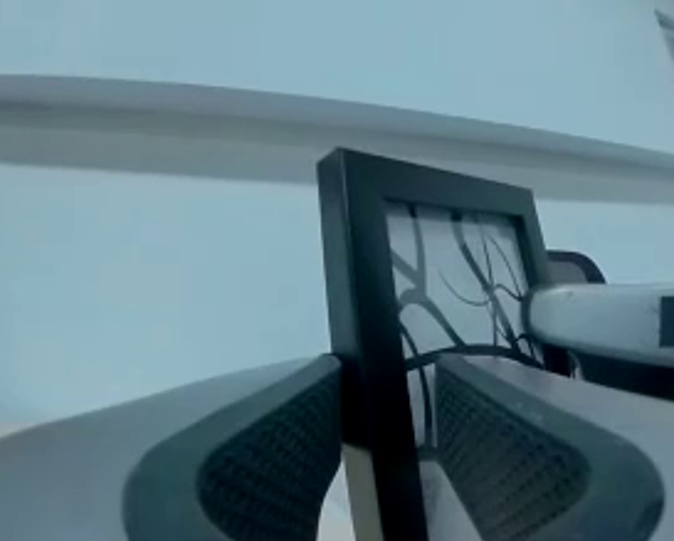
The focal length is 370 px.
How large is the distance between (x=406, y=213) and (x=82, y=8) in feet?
3.194

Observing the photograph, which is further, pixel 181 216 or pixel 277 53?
pixel 181 216

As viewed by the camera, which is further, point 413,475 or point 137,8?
point 137,8

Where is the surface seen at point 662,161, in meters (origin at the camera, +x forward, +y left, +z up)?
(1.058, -1.228, 0.353)

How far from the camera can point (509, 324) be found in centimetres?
13.6

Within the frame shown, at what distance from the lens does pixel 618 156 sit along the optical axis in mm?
1025

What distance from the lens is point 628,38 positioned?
975 millimetres

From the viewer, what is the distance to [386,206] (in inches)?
4.60

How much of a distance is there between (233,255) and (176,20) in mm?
546

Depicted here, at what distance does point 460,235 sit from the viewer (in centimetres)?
12.8

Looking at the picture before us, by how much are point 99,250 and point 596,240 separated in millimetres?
1419

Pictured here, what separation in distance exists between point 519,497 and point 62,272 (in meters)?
0.960

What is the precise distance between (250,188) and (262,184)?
31 mm

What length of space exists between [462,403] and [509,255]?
64 millimetres

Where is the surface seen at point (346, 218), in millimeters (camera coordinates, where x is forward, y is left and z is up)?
(113, -3, 16)

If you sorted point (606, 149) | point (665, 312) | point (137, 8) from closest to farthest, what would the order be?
point (665, 312) < point (137, 8) < point (606, 149)

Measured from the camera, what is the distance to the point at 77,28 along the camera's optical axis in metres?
0.637

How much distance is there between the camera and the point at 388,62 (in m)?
0.773

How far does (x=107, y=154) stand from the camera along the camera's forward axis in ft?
2.610

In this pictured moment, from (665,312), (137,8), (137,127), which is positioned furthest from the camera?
(137,127)

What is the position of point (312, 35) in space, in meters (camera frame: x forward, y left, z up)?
(0.740, 0.068, 0.528)

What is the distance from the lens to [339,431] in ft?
0.397

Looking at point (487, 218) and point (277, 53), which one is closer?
point (487, 218)
